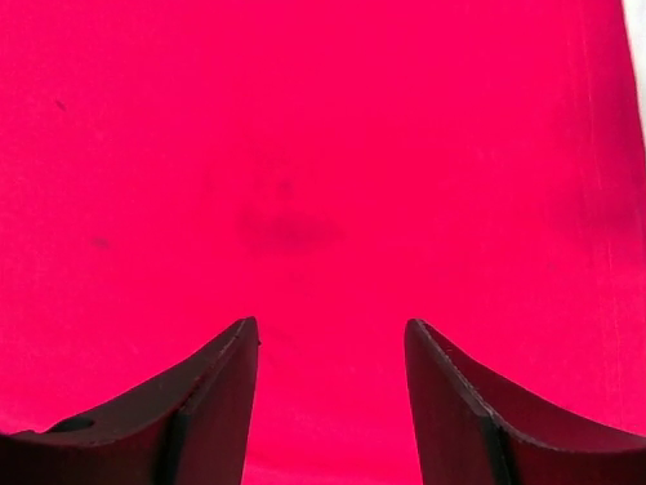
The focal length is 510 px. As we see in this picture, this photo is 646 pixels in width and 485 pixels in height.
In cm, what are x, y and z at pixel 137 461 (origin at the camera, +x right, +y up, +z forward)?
(-2.2, -2.6, 5.9)

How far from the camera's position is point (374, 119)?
226mm

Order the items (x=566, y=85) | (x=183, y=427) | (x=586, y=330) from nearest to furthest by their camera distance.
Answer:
(x=183, y=427), (x=566, y=85), (x=586, y=330)

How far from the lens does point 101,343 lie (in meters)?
0.256

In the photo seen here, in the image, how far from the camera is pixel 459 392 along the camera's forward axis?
0.088 m

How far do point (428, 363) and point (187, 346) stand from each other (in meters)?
0.174

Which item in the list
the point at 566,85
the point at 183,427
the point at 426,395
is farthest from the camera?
the point at 566,85

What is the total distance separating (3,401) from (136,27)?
204mm

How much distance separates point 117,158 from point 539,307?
21.1cm

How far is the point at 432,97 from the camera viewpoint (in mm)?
222

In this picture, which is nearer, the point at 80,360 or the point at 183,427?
the point at 183,427

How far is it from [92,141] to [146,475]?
206mm

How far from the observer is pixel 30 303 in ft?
0.829

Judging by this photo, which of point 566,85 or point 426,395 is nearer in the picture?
point 426,395

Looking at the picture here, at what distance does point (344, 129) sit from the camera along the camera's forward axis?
22.7cm

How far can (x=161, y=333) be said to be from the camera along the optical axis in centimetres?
25.4

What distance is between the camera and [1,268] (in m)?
0.249

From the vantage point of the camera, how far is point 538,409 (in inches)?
3.14

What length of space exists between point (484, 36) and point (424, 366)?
0.158m

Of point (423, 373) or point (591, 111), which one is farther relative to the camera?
point (591, 111)

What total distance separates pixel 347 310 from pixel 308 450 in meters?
0.083

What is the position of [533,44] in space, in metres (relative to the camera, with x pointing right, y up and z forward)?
(0.088, 0.083, 0.214)

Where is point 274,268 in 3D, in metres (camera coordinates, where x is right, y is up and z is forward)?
(-0.023, -0.013, 0.245)
